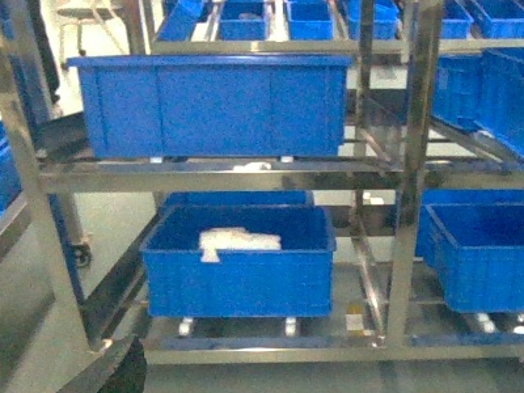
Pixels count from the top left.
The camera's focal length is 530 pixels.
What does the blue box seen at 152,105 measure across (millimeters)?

The blue box seen at 152,105 measures 168 millimeters across.

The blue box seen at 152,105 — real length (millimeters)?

The length of the blue box seen at 152,105 is about 450 millimeters.

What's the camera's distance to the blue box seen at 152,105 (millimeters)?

In camera coordinates, the blue box seen at 152,105 has a depth of 906 millimeters.

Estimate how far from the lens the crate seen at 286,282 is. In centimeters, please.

The depth of the crate seen at 286,282 is 115.9 centimeters.

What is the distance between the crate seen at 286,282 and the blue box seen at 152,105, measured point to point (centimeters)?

Measured in 3D, the distance from the crate seen at 286,282 to the blue box seen at 152,105 is 46.8 centimeters.

